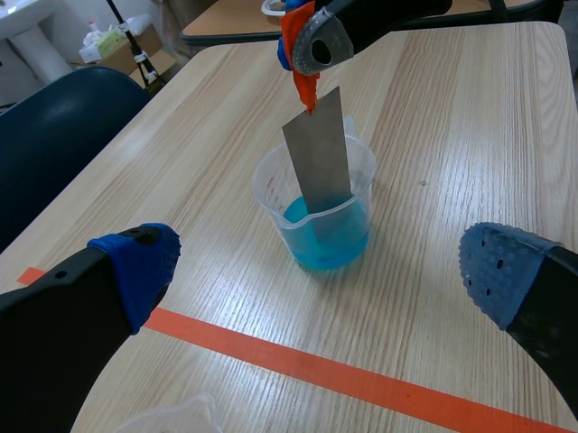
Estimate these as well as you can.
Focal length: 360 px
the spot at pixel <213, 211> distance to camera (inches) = 15.5
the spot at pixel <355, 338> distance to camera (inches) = 10.5
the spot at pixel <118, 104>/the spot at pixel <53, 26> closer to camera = spot at pixel <118, 104>
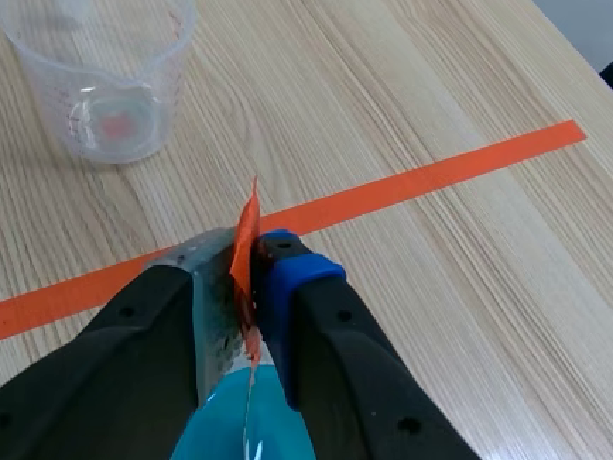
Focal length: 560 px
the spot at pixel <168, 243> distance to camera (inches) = 12.5
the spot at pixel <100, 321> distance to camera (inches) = 3.4
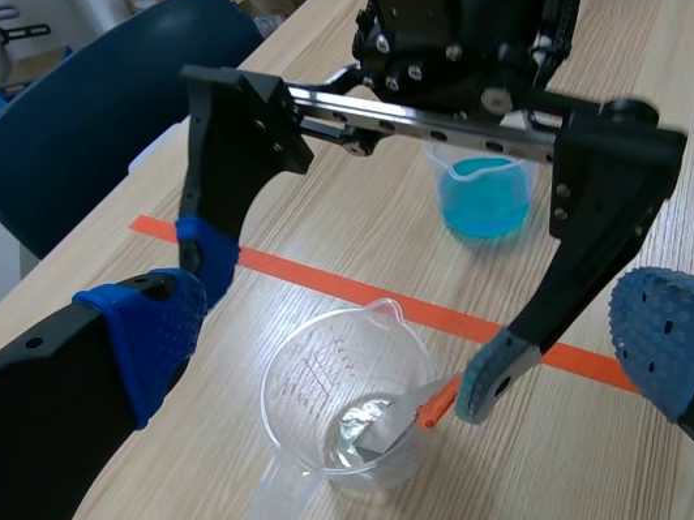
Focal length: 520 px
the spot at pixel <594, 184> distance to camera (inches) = 5.3
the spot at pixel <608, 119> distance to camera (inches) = 5.3
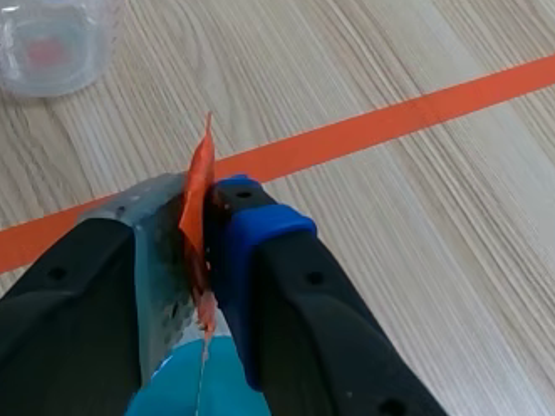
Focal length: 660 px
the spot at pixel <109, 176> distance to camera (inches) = 12.6
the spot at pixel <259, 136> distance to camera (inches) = 13.8
